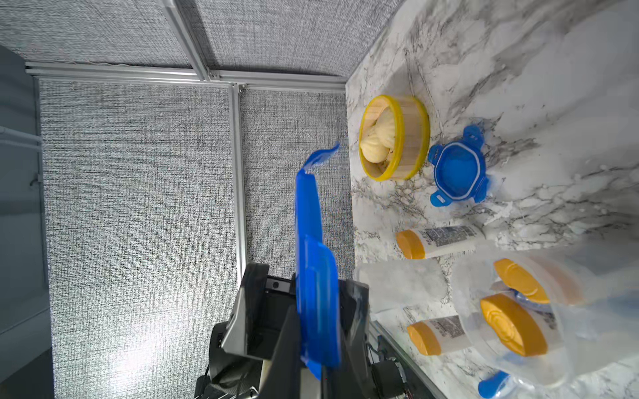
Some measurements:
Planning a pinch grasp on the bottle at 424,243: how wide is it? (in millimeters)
36 millimeters.

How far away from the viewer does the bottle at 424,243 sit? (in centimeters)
29.2 centimeters.

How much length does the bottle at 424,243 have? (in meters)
0.120 meters.

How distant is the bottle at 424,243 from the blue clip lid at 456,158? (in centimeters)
14.8 centimeters.

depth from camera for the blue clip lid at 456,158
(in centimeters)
34.9 centimeters.

